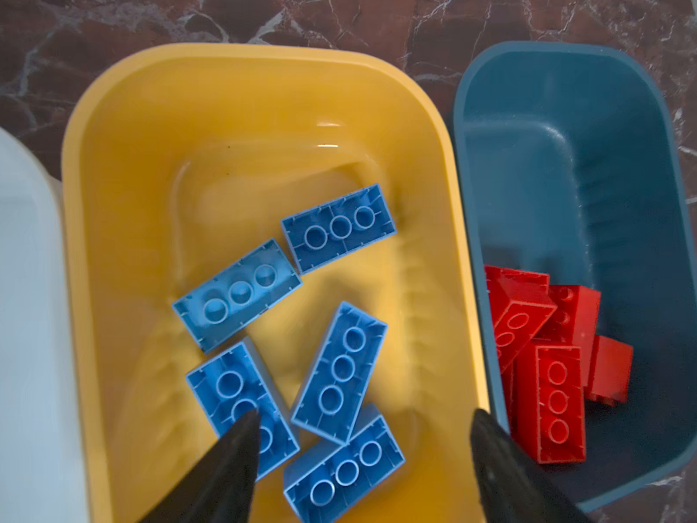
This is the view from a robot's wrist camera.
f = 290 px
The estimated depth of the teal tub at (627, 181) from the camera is 20.3 centimetres.
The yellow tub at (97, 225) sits 12.0 centimetres from the camera.
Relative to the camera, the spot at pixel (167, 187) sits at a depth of 17.0 centimetres.
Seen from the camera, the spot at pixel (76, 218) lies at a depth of 11.3 centimetres.
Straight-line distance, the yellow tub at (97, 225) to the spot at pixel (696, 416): 34.0 centimetres.
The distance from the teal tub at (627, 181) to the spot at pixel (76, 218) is 32.0 centimetres.
